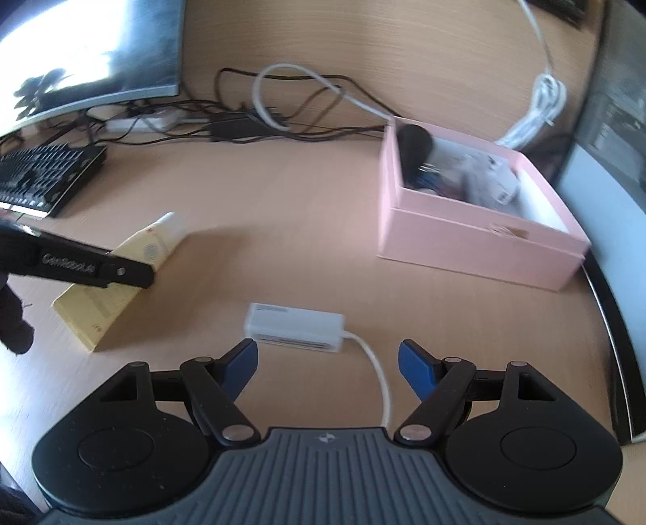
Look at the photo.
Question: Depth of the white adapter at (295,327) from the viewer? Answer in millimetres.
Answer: 185 millimeters

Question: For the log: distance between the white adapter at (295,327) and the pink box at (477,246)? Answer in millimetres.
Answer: 159 millimeters

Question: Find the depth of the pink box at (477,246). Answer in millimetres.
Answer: 225 millimeters

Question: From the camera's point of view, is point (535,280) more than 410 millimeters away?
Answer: no

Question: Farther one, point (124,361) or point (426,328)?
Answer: point (426,328)

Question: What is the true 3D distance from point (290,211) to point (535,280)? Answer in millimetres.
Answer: 251 millimeters

